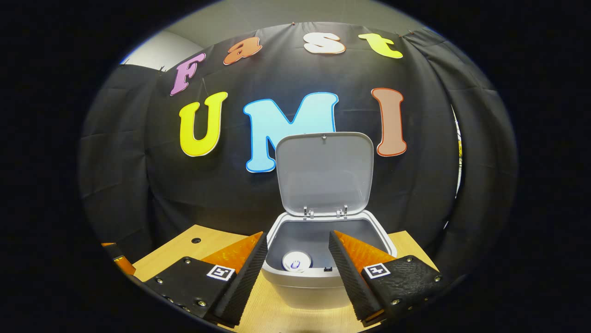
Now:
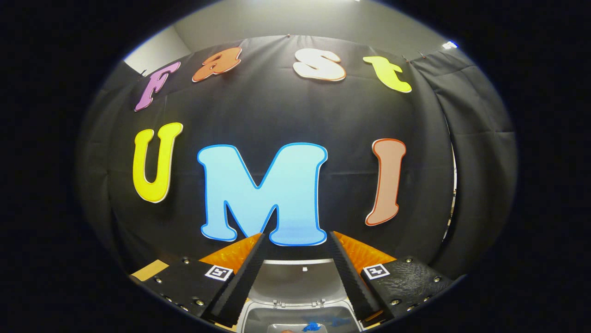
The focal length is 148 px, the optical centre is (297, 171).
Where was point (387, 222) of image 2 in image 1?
[398, 157]
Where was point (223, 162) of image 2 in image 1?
[264, 110]
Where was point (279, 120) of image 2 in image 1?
[301, 80]
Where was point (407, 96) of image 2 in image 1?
[399, 61]
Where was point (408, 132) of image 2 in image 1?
[404, 85]
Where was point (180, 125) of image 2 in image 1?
[225, 93]
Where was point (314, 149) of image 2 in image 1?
[328, 95]
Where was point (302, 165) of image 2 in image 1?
[321, 106]
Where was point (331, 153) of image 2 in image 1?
[341, 97]
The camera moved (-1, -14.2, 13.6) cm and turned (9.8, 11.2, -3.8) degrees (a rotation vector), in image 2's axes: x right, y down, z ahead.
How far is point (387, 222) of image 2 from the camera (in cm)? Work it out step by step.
In image 1: (398, 157)
Lens distortion: too large to triangulate
Depth ≈ 38.1 cm
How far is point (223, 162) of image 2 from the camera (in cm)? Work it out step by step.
In image 1: (264, 110)
Lens distortion: too large to triangulate
Depth ≈ 33.1 cm
